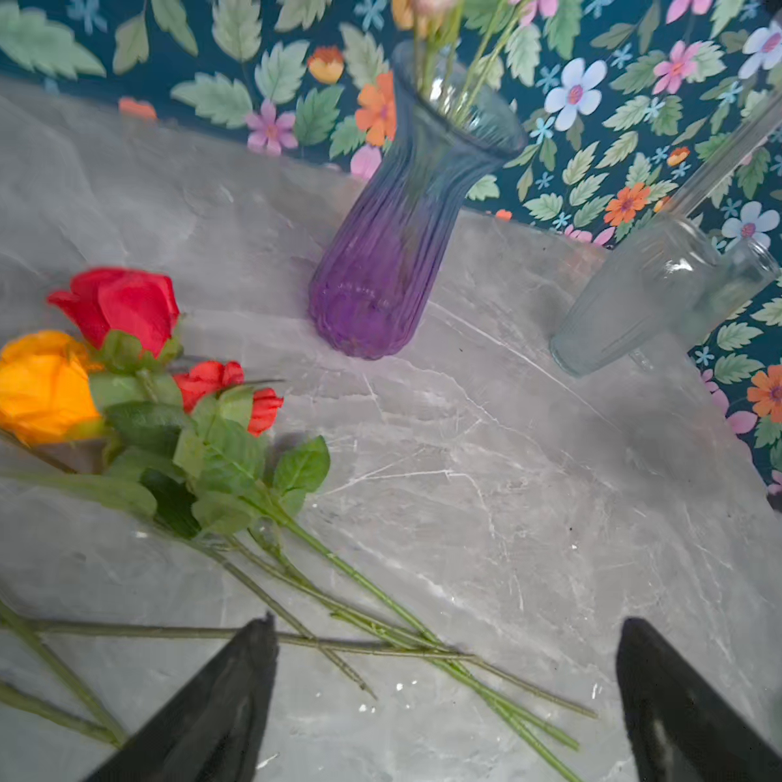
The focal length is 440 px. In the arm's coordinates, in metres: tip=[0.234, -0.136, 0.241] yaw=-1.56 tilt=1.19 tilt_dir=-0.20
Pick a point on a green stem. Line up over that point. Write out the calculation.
Green stem: at (4, 693)
Where the gripper would land: (264, 726)
Offset right in the picture: about -0.124 m
Offset up in the picture: about 0.009 m
Picture right, in the arm's axes = (cos(yaw), sin(yaw)) = (cos(-1.56), sin(-1.56)) = (0.011, -1.000)
Picture up, in the arm's axes = (-sin(yaw), cos(yaw)) = (1.000, 0.011)
Move = offset right * picture right + offset up * picture up = -0.124 * (0.011, -1.000) + 0.009 * (1.000, 0.011) = (0.008, 0.124) m
New position = tip + move = (0.234, -0.136) + (0.008, 0.124) = (0.242, -0.012) m
Length of the move = sqrt(0.008^2 + 0.124^2) = 0.124 m
Lined up before moving (within 0.02 m)? 0.124 >= 0.02, so no
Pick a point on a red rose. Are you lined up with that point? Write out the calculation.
Red rose: at (122, 300)
Where the gripper would land: (264, 726)
Offset right in the picture: about -0.137 m
Offset up in the picture: about 0.177 m
Picture right, in the arm's axes = (cos(yaw), sin(yaw)) = (cos(-1.56), sin(-1.56)) = (0.011, -1.000)
Picture up, in the arm's axes = (-sin(yaw), cos(yaw)) = (1.000, 0.011)
Move = offset right * picture right + offset up * picture up = -0.137 * (0.011, -1.000) + 0.177 * (1.000, 0.011) = (0.175, 0.139) m
New position = tip + move = (0.234, -0.136) + (0.175, 0.139) = (0.409, 0.003) m
Length of the move = sqrt(0.175^2 + 0.139^2) = 0.223 m
Lined up (within 0.02 m)? 0.223 >= 0.02, so no
